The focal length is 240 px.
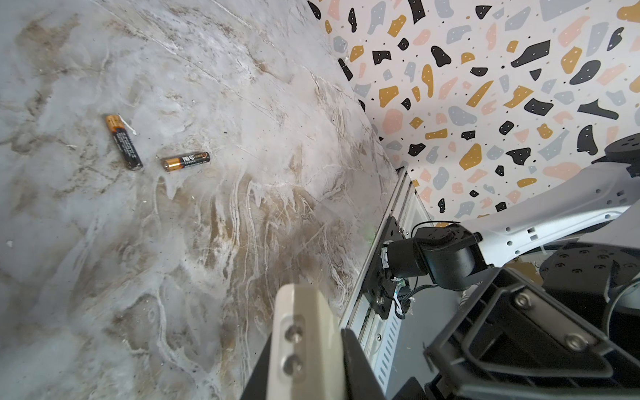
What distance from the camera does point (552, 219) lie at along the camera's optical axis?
0.33 m

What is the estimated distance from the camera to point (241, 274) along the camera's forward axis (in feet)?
0.80

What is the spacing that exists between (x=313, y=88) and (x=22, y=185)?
15.68 inches

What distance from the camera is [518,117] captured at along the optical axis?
561 millimetres

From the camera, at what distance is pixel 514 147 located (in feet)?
1.93

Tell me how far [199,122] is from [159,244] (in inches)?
5.03

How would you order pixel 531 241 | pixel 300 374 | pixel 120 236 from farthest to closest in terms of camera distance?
1. pixel 531 241
2. pixel 120 236
3. pixel 300 374

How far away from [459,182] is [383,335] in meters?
0.46

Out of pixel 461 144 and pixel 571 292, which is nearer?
pixel 571 292

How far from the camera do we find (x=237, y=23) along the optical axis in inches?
13.79

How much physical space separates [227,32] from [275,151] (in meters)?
0.16

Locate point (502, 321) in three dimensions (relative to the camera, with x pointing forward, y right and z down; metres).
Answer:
(0.124, 0.090, 0.056)

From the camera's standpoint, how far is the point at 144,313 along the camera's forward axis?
0.582ft

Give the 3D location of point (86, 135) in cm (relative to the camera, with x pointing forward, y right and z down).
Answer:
(18.2, -18.1, -4.7)

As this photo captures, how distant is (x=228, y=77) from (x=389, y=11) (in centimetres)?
43.7

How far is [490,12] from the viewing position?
50.2cm

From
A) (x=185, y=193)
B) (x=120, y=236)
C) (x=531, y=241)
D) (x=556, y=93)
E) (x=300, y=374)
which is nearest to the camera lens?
(x=300, y=374)

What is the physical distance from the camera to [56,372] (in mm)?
137

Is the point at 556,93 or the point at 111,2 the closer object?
the point at 111,2

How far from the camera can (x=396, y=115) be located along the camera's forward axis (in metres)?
0.65

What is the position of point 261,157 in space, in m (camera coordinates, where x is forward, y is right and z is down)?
(0.311, -0.075, -0.050)

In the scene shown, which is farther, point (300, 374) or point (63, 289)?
point (63, 289)

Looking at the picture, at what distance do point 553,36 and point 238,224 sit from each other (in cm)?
64.7
